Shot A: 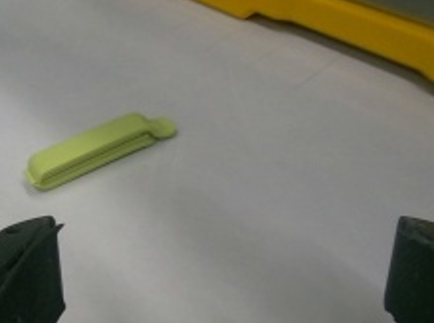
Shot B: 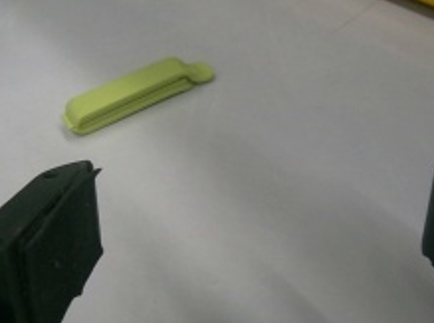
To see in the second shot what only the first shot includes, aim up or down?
up

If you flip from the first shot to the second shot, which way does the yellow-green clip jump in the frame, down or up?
up

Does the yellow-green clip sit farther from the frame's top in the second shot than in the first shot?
no

